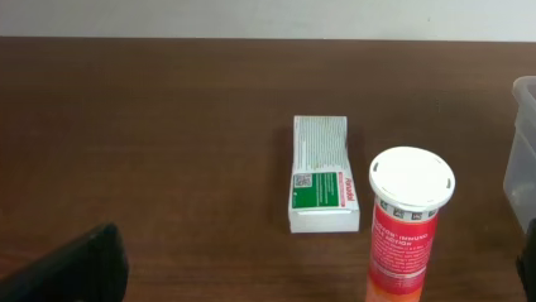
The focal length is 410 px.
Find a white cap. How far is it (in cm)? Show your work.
Location: (411, 175)
Edges: (370, 165), (452, 192)
Apparent span = √((452 - 370)² + (192 - 165)²) = 86 px
Real span ≈ 3.3 cm
Distance = focal length · real span / apparent span = 410 · 3.3 / 86 = 15.7 cm
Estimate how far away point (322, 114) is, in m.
0.45
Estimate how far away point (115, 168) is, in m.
0.37
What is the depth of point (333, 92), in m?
0.49
